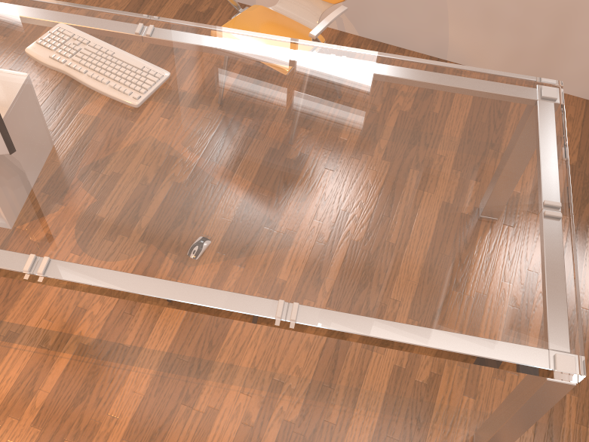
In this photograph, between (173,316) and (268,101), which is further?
(173,316)

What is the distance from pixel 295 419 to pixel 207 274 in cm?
81

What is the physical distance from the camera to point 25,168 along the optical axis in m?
1.96

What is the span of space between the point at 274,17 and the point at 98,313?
4.71ft

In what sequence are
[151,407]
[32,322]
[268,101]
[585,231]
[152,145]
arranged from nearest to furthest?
1. [152,145]
2. [268,101]
3. [151,407]
4. [32,322]
5. [585,231]

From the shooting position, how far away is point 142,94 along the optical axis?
6.98 feet

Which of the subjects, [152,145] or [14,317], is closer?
[152,145]

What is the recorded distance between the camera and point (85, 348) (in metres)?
2.44

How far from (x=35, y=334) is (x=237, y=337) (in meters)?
0.75

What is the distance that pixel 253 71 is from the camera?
7.39 feet

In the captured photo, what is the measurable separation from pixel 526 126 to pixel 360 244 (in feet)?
2.43

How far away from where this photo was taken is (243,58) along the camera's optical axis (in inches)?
89.9

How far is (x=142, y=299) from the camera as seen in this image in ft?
5.78

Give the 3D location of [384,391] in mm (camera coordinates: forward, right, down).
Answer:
(2409, 327, 618)

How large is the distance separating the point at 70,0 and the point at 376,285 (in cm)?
264

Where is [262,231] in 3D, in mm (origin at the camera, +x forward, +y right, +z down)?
(1876, -89, 31)

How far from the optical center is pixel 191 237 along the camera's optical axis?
6.07 ft

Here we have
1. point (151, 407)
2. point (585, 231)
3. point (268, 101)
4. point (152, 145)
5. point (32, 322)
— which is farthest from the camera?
point (585, 231)

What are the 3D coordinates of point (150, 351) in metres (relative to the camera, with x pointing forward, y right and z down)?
(2.44, -0.53, 0.48)

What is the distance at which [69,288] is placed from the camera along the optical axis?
5.86ft

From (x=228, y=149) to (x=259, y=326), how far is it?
0.79 meters

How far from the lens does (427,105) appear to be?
220cm

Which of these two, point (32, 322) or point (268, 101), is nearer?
point (268, 101)
